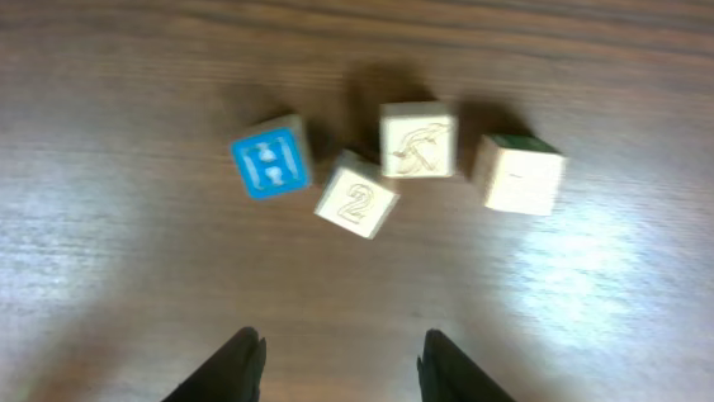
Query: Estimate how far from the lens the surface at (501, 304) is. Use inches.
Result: That's 10.4 inches.
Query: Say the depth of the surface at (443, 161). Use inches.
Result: Somewhere near 7.6 inches.
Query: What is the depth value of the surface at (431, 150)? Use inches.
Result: It's about 7.5 inches away.
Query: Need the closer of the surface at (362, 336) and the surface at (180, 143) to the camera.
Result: The closer one is the surface at (180, 143).
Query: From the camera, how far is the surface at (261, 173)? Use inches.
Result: 7.6 inches.
